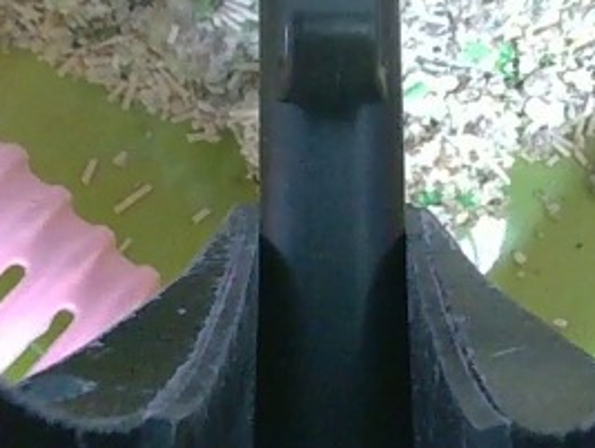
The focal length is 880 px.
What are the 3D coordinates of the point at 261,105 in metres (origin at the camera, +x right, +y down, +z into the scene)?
(-0.005, -0.018, 0.133)

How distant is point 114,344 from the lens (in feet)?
0.303

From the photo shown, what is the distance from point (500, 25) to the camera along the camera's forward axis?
0.212m

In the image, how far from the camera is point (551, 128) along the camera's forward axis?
225 mm

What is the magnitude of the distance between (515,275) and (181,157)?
96 millimetres

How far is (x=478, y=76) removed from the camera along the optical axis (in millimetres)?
218

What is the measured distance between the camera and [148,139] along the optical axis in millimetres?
234

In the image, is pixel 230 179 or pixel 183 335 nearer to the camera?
pixel 183 335

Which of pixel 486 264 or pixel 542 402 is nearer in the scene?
pixel 542 402

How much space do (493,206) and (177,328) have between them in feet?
0.477

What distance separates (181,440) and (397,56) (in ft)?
0.273

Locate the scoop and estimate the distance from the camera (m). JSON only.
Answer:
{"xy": [330, 36], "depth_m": 0.116}

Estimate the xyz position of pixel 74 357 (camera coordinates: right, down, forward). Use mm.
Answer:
(-22, 13, 89)

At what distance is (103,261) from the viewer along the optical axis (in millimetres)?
166

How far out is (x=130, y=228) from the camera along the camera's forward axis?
236mm

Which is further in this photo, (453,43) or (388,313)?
(453,43)

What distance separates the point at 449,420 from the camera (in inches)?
3.10

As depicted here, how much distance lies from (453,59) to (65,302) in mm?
111
